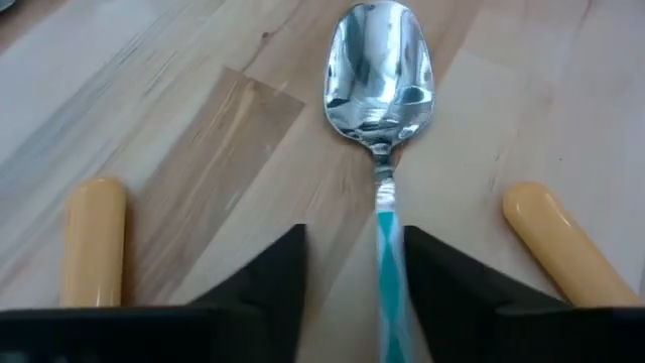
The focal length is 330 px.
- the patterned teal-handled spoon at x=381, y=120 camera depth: 10 centimeters
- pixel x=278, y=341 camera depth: 7 centimeters
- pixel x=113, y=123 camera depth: 11 centimeters
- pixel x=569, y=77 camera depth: 11 centimeters
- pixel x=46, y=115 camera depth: 11 centimeters
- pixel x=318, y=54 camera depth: 12 centimeters
